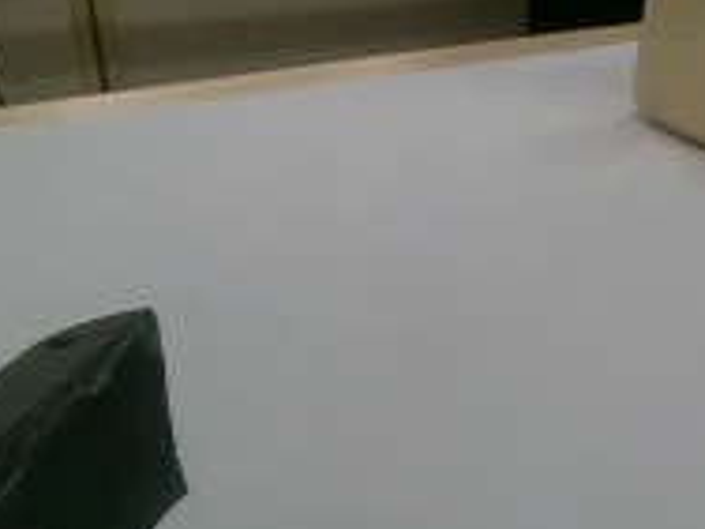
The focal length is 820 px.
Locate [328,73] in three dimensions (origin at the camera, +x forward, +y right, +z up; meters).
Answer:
(0.514, -0.013, 0.118)

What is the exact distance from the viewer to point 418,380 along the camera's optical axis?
9.91 inches

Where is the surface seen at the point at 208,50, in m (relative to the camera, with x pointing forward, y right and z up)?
(1.605, -0.265, 0.403)

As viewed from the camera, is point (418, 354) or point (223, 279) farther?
point (223, 279)

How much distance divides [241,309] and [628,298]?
13.8 cm

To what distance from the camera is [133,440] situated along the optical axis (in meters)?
0.087

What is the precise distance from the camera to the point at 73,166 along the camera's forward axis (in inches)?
15.36

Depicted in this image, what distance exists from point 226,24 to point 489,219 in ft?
4.440

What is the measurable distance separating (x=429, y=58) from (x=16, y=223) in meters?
0.302

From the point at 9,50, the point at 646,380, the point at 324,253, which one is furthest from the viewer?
the point at 9,50

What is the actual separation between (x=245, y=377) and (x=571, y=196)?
0.184 meters

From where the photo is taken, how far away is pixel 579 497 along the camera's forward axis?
0.681 feet

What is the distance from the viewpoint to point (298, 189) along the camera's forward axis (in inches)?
14.60

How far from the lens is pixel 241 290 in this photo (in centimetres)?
29.7

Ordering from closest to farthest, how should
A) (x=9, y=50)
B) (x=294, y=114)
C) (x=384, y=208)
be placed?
(x=384, y=208), (x=294, y=114), (x=9, y=50)

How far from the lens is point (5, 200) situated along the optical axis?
0.360 metres

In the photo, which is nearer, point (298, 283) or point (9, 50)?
point (298, 283)

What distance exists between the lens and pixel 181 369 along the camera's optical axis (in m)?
0.258

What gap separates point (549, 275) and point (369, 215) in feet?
0.274

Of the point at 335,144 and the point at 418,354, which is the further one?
the point at 335,144

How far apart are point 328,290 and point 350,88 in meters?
0.225

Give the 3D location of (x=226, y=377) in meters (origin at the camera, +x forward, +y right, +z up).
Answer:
(0.255, -0.037, -0.034)

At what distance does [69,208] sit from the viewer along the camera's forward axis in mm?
353
